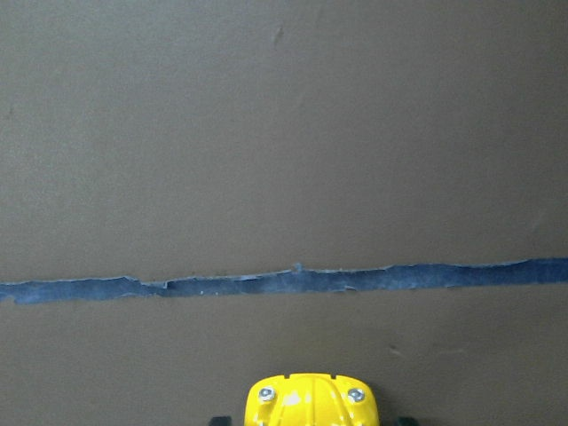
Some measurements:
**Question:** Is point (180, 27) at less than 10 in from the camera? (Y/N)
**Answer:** Y

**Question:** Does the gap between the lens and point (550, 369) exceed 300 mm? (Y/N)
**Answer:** N

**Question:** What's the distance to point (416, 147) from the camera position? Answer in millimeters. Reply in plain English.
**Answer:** The z-distance from the camera to point (416, 147) is 170 mm.

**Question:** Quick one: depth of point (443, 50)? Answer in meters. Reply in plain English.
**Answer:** The z-distance from the camera to point (443, 50) is 0.175 m.

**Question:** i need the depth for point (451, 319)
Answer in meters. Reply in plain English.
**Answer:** Measured from the camera, point (451, 319) is 0.161 m away.

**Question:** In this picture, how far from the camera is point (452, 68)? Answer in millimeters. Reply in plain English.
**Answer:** Relative to the camera, point (452, 68) sits at a depth of 174 mm.

